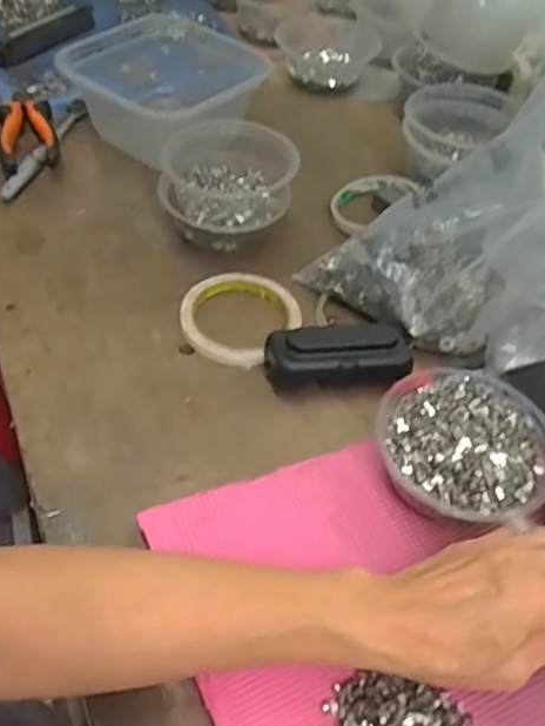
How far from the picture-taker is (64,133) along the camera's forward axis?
735 mm

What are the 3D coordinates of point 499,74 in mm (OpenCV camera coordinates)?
(242, -306, 748)

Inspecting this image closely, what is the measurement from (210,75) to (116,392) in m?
0.484

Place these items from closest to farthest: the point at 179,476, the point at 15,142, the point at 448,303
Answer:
the point at 179,476 < the point at 448,303 < the point at 15,142

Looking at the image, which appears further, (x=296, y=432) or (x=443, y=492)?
(x=296, y=432)

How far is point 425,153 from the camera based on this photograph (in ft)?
2.212

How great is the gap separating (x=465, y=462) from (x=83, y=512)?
0.803 feet

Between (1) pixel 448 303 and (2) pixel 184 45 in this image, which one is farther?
(2) pixel 184 45

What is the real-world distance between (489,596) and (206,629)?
0.138m

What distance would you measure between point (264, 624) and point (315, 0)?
82.1cm

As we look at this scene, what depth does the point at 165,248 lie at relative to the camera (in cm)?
60.3

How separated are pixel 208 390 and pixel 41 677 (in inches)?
9.91

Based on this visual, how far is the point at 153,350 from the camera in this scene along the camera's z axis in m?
0.524

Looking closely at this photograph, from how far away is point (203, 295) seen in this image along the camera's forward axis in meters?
0.573

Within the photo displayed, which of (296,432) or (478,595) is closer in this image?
(478,595)

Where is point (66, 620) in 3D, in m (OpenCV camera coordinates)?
(-0.091, 0.114, 0.292)

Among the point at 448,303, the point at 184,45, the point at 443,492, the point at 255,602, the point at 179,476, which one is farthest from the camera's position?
the point at 184,45

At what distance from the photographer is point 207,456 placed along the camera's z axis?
474mm

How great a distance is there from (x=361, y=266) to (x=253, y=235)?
0.338 feet

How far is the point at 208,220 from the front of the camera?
23.03 inches

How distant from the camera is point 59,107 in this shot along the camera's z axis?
747 mm

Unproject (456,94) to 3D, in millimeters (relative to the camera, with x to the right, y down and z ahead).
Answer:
(188, -274, 718)

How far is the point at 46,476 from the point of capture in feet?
1.466
